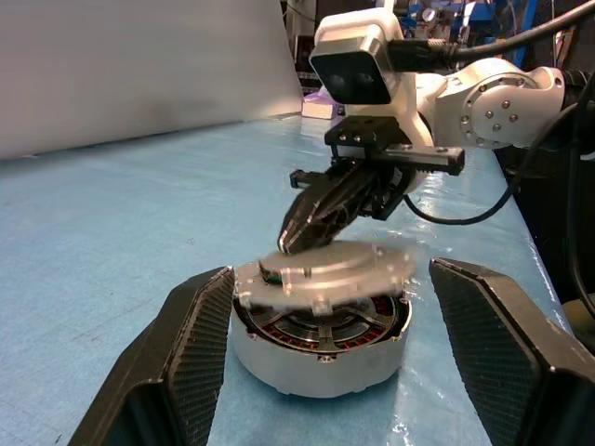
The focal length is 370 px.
Operator: At what distance from the camera does point x=173, y=351 appear? In inches, please.
Robot: Approximately 2.6 inches
Operator: Taking depth into account, what's the distance between point x=147, y=340 and point x=72, y=316? In inches, please.
Robot: Approximately 7.2 inches
Operator: camera to point x=525, y=111 distance pls
In inches, please.
Robot: Approximately 9.9 inches
Operator: Which sits further from the lens, point x=268, y=268 or point x=147, y=340?
Robot: Point x=268, y=268
Operator: How far from the camera would you say point x=70, y=305 is? In inches, please.
Robot: Approximately 8.9 inches
Operator: Is point x=72, y=316 nearer the camera than point x=5, y=384, or is it the reverse?
Robot: Point x=5, y=384
Operator: need distance point x=525, y=111 to point x=5, y=384
In inches, please.
Robot: Approximately 13.6 inches
